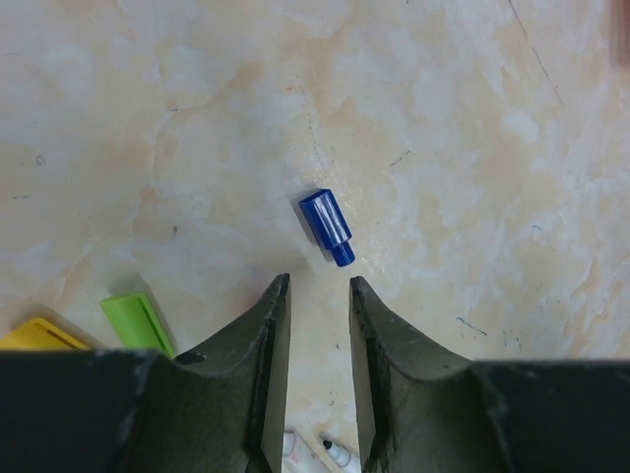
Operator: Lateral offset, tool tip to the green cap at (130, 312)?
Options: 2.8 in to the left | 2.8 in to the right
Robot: 2.8 in to the left
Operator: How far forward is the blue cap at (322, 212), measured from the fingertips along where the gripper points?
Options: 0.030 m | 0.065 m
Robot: 0.030 m
